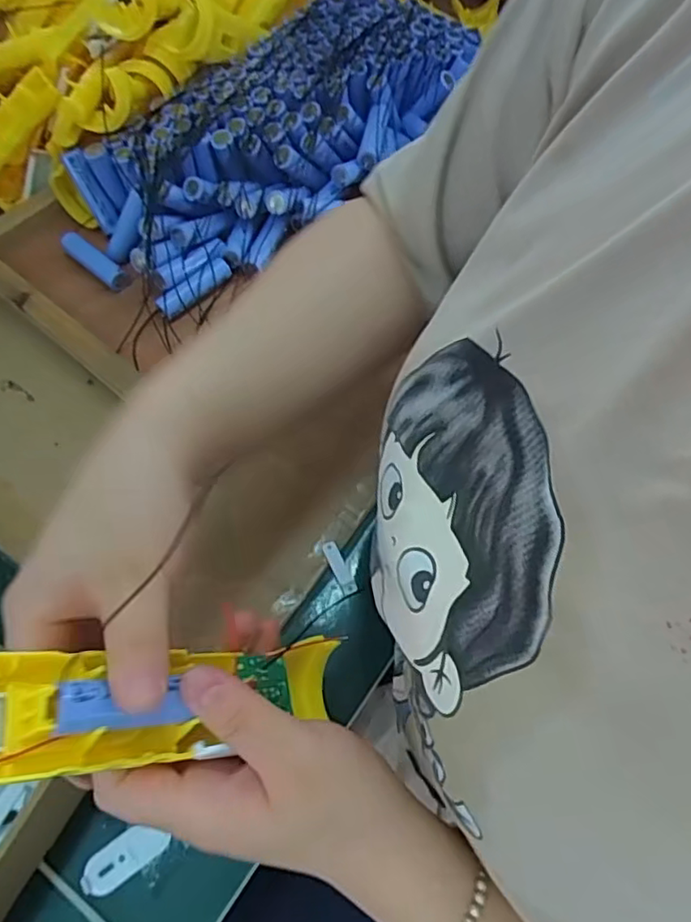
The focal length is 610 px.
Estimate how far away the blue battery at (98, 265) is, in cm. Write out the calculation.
Endpoints: (62, 236), (125, 286)
True size ≈ 6.5 cm
Size in pixels = √((125 − 62)² + (286 − 236)²) = 80 px
Distance from the camera = focal length × true size / size in pixels = 610 × 6.5 / 80 = 49.6 cm
